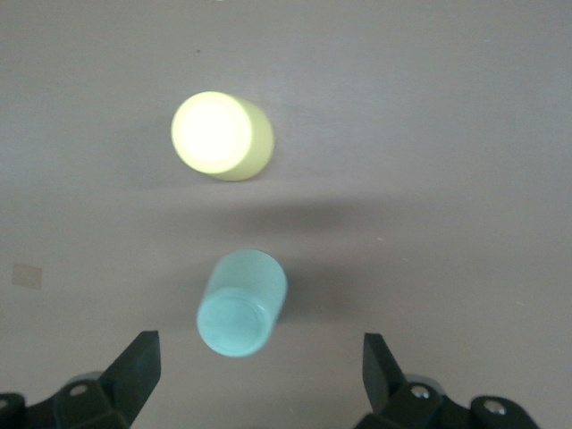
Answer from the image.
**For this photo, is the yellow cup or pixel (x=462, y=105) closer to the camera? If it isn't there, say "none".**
Pretty sure it's the yellow cup.

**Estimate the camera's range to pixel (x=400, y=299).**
The depth is 339 millimeters.

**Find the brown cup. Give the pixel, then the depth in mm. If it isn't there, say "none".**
none

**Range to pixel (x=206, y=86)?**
It's roughly 313 millimeters from the lens.

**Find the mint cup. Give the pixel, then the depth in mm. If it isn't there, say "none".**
(x=242, y=303), 255 millimeters

